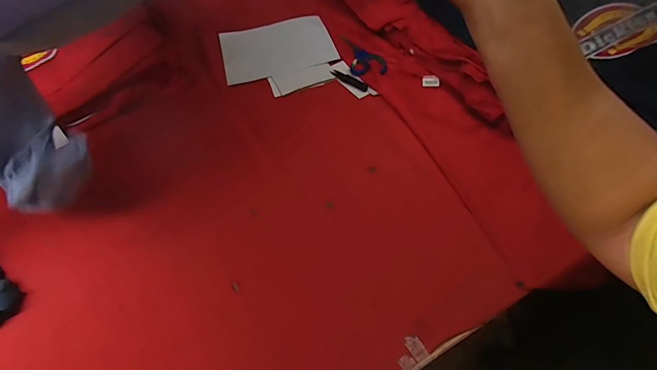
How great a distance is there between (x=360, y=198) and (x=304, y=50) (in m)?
0.41

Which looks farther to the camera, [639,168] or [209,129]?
[209,129]

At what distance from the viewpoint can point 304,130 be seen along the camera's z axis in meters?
0.69

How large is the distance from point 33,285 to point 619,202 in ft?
2.38

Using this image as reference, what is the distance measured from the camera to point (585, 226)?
0.956 feet

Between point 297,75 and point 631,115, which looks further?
point 297,75

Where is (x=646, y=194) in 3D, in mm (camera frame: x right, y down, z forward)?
(231, 7, 264)

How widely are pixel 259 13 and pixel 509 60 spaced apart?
35.33 inches

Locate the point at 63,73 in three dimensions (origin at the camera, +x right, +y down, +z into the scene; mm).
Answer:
(-504, -213, 691)

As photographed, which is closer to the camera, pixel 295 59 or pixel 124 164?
pixel 124 164

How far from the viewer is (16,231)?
613 millimetres

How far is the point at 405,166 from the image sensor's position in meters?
0.63

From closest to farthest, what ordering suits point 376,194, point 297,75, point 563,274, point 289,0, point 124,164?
point 563,274, point 376,194, point 124,164, point 297,75, point 289,0

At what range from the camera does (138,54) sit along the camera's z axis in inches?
27.77

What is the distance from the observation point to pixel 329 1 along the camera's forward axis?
956 mm

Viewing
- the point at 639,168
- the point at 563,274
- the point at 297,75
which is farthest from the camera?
the point at 297,75

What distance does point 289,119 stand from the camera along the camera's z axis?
722 mm

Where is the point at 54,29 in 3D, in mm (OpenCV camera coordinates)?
(-294, -167, 388)

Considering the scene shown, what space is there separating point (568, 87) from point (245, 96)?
628mm

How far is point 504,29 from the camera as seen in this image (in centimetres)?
25.2

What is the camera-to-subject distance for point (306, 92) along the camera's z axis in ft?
2.52

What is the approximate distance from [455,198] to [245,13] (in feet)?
2.62

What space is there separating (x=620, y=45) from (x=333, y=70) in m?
0.54
